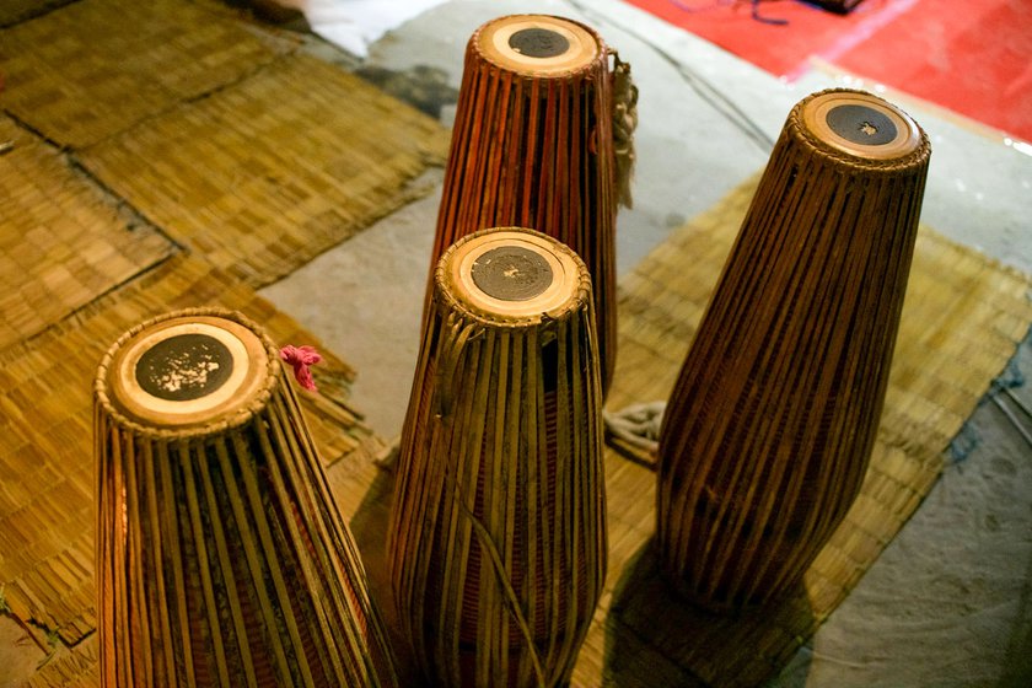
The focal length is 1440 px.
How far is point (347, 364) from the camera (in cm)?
204.8
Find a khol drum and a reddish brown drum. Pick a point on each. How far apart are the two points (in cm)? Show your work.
Khol drum: pixel (794, 355), depth ≈ 148.0 cm
Reddish brown drum: pixel (538, 148), depth ≈ 149.6 cm
Gap across the image ≈ 34.1 cm
Depth gap = 149.6 − 148.0 = 1.6 cm
Total distance = √(gap across the image² + depth gap²) = √(34.1² + 1.6²) = 34.1 cm
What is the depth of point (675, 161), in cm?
252.0
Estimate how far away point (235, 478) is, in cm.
113.3
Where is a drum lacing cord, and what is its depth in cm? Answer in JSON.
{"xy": [624, 128], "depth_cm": 159.6}
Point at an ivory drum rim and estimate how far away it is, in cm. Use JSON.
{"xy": [187, 371], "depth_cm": 113.1}
